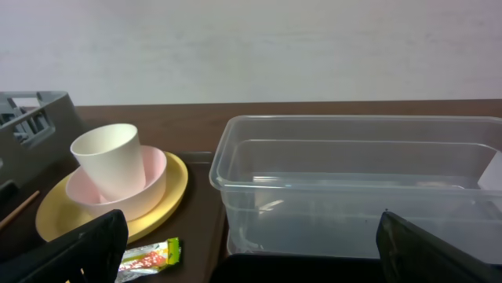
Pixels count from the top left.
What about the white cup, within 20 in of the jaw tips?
yes
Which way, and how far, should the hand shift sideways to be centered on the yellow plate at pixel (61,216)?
left: 9.2 in
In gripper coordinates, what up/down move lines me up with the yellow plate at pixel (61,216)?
down: 5.7 in
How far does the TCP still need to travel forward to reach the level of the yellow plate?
~6.8 in
